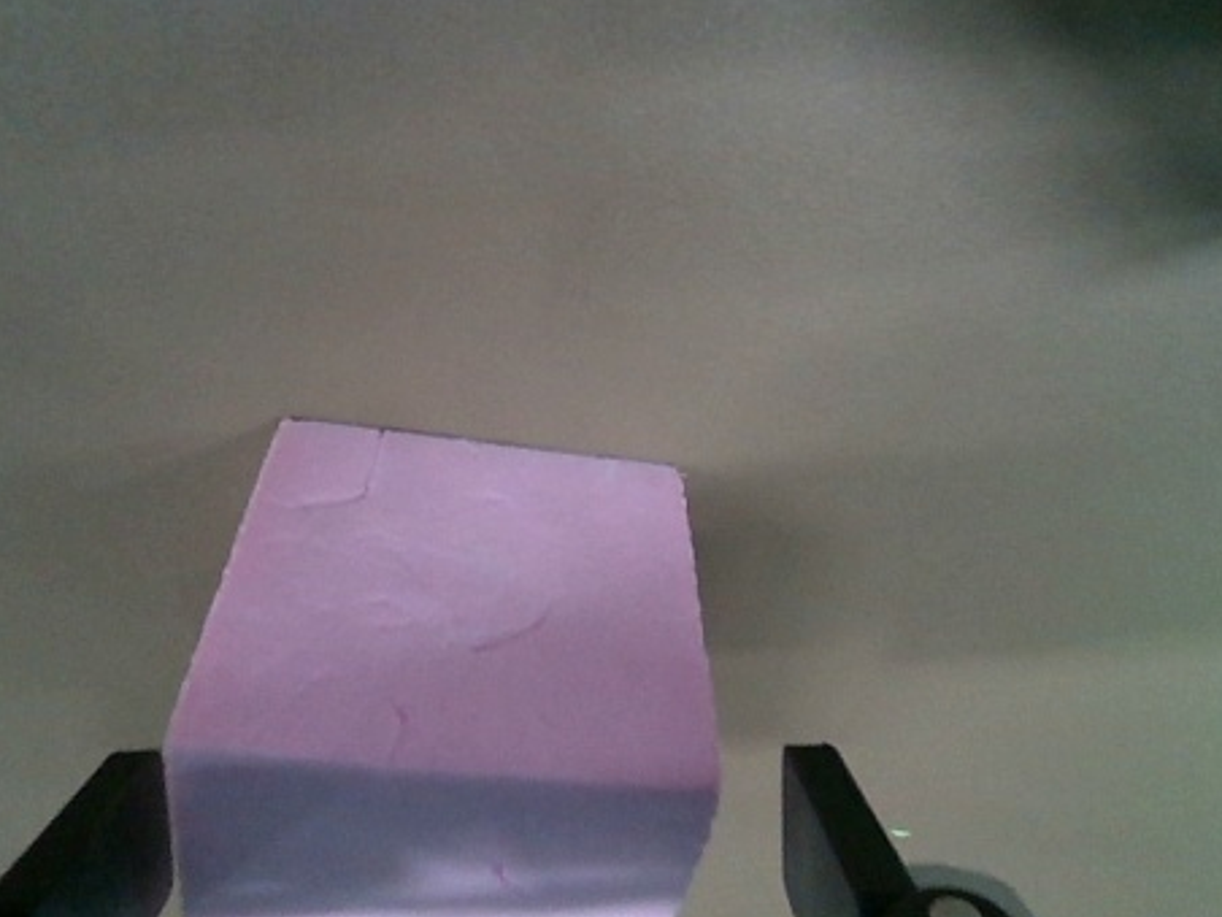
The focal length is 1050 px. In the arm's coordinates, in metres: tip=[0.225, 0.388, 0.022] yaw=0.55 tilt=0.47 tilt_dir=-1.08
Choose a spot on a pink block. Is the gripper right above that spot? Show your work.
Pink block: pixel (442, 745)
Where the gripper would land: (478, 763)
Gap right in the image ~ -0.001 m
Gap up in the image ~ 0.043 m
Image right, in the arm's axes = (cos(yaw), sin(yaw)) = (cos(0.55), sin(0.55)) = (0.853, 0.523)
Image up, in the arm's axes = (-sin(yaw), cos(yaw)) = (-0.523, 0.853)
Move = gap right * image right + gap up * image up = -0.001 * (0.853, 0.523) + 0.043 * (-0.523, 0.853) = (-0.023, 0.036) m
Goal = tip + move = (0.225, 0.388) + (-0.023, 0.036) = (0.202, 0.424) m
Length of the move = sqrt((-0.023)**2 + 0.036**2) = 0.043 m
Lined up (within 0.02 m)? 0.043 >= 0.02, so no
